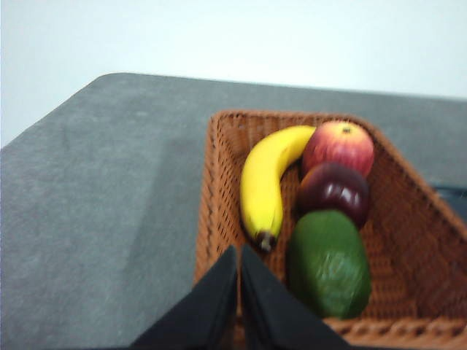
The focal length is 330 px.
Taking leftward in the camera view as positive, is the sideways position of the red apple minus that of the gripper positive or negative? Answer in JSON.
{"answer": "negative"}

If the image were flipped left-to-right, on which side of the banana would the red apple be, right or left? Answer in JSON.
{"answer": "left"}

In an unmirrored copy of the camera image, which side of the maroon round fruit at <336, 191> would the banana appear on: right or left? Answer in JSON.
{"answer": "left"}

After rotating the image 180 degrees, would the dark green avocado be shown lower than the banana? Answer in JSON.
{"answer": "no"}

